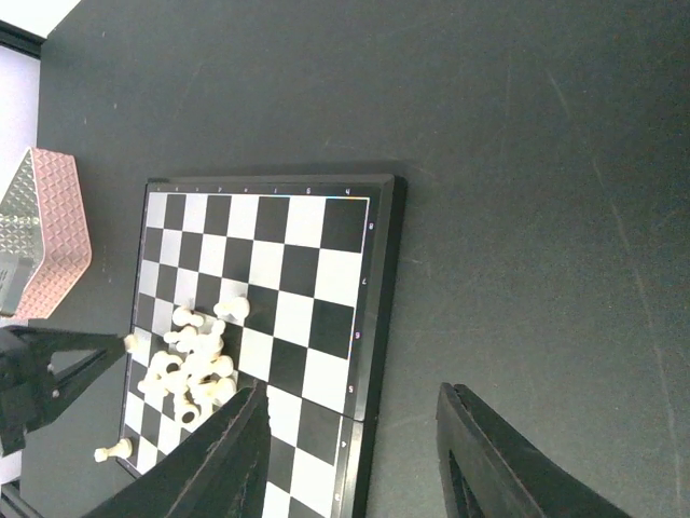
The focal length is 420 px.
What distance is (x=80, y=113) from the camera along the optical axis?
0.563m

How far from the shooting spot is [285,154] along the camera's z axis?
31.2 cm

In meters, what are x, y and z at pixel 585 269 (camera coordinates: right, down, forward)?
(0.110, 0.004, 0.189)

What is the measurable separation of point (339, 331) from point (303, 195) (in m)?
0.091

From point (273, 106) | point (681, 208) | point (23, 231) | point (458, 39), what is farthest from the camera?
point (23, 231)

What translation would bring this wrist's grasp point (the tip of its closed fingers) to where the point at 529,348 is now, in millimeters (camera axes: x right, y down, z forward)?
(88, 9, 106)

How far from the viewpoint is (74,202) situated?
20.81 inches

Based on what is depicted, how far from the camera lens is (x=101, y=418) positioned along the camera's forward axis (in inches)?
18.50

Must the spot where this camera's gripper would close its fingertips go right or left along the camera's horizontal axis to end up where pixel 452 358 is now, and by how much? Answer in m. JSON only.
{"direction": "right", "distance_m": 0.057}

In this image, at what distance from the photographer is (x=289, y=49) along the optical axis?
1.037 ft

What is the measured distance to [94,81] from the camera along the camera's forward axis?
1.777 ft

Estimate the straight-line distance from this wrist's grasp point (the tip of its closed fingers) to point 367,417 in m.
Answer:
0.157

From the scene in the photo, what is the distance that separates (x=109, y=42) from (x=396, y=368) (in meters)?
0.539

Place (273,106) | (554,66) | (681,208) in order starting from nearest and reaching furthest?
(681,208) < (554,66) < (273,106)

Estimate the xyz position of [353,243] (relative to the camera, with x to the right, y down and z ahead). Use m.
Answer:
(0.007, -0.010, 0.250)

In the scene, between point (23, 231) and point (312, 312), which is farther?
point (23, 231)

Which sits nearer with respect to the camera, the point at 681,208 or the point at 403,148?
the point at 681,208

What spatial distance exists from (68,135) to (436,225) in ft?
1.906

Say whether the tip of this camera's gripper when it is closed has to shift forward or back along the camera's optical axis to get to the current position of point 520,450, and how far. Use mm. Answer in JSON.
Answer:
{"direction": "back", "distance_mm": 34}

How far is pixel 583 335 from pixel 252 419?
0.543 feet

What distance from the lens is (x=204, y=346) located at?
1.010 ft

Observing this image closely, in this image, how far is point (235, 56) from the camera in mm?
357

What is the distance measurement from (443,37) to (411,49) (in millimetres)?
21

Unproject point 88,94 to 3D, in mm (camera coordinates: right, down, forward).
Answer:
(-331, -218, 549)

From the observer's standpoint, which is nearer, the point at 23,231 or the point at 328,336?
the point at 328,336

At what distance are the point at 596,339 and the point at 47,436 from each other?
0.667 m

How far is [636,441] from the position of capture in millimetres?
173
